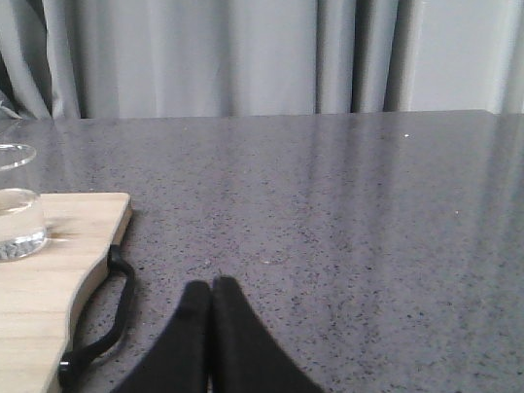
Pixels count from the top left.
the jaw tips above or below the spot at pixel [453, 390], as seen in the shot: above
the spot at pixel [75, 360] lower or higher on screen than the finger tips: lower
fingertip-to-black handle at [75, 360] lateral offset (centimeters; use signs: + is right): -6.4
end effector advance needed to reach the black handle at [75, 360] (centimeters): 7.8
